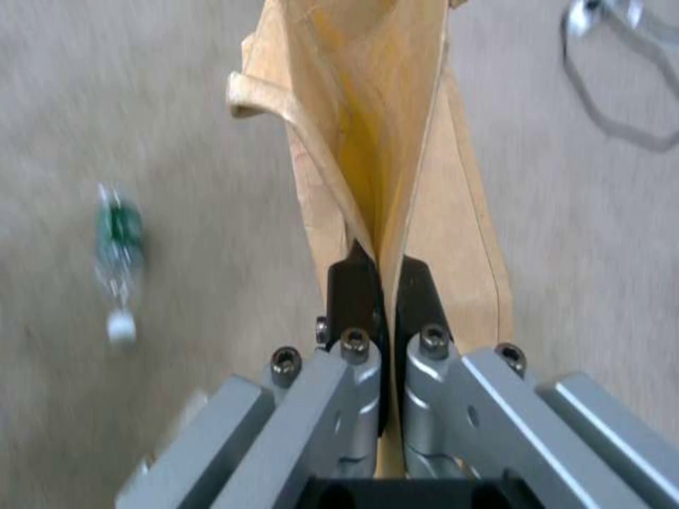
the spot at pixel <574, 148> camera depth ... 27 in
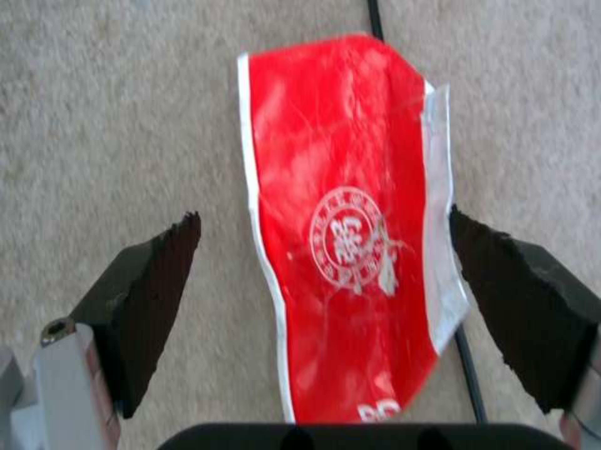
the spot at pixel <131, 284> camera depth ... 3 in
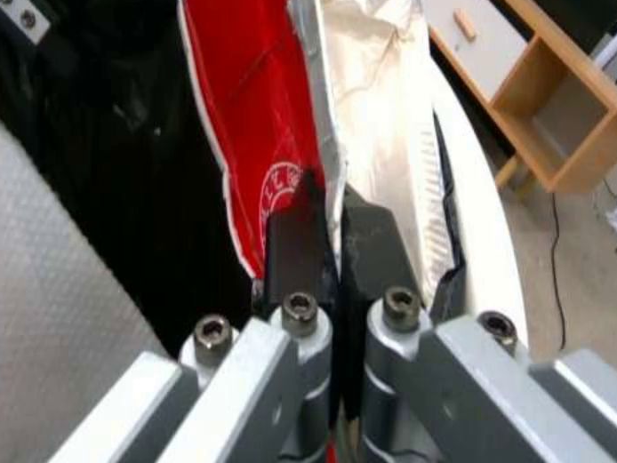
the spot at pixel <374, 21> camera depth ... 5 in
